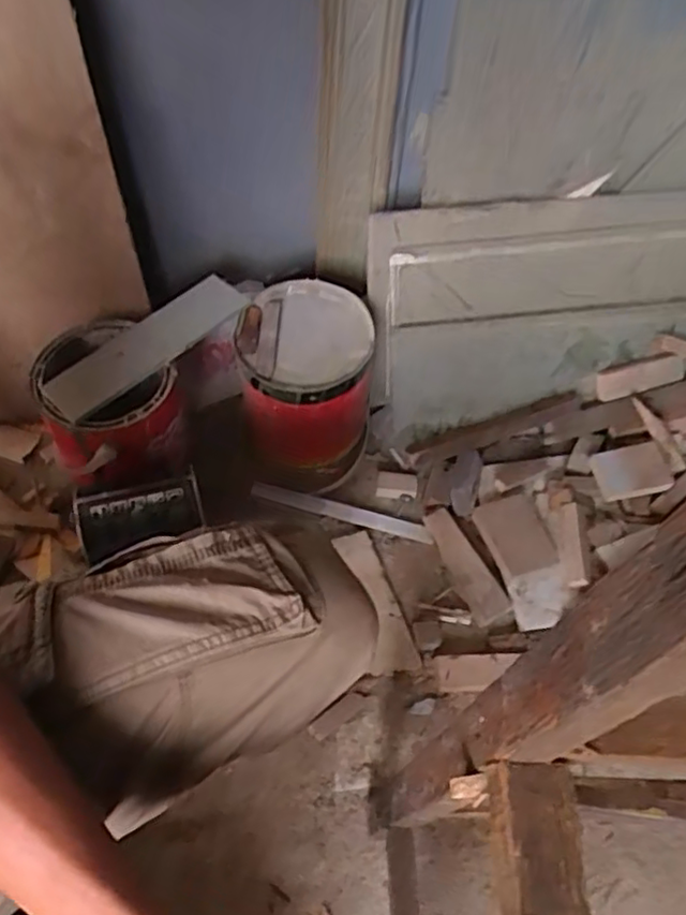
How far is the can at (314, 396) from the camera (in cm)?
82.7
